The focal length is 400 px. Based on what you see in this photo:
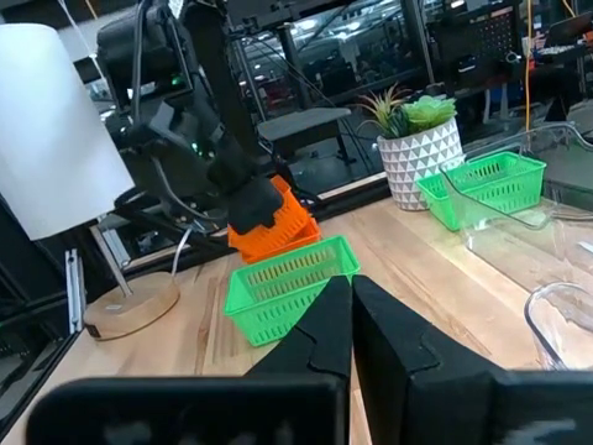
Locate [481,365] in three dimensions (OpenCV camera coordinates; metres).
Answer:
(0.028, 0.022, 0.059)

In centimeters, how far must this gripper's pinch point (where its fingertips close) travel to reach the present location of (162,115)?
29.5

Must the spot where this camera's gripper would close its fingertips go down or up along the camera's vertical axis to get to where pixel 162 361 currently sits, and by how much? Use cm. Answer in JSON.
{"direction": "down", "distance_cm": 14.8}

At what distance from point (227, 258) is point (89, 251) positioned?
0.24m

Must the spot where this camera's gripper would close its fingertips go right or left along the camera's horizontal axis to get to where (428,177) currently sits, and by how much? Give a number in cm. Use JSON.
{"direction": "right", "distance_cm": 19.0}

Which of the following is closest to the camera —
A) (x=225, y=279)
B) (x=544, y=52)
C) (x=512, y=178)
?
(x=512, y=178)

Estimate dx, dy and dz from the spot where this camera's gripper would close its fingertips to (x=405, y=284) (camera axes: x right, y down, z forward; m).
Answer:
(0.112, 0.054, 0.354)

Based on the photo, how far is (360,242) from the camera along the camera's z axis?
61.4 cm

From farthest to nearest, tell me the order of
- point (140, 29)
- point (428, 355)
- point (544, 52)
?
point (544, 52) > point (140, 29) > point (428, 355)

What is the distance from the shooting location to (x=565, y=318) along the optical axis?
328 mm

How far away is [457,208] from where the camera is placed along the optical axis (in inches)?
20.06

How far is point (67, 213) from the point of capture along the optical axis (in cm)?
54.2

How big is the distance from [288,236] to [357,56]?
3.71 meters

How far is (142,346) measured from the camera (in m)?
0.54

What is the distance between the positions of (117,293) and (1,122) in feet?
0.98

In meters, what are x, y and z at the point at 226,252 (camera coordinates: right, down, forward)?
(-0.131, 0.057, 0.766)

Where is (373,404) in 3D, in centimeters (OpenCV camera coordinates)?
(1.6, 3.7, 7.9)

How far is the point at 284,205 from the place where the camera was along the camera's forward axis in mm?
445

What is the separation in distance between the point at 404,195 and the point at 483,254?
0.724 feet

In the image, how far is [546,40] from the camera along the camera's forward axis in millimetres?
2723

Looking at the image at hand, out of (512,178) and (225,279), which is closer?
(512,178)

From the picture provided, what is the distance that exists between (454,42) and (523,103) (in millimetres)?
801

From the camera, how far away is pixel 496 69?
2376 mm

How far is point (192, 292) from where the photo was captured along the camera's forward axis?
0.66 meters

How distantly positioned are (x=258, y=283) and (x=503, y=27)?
2.51m

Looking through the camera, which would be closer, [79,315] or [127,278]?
[79,315]
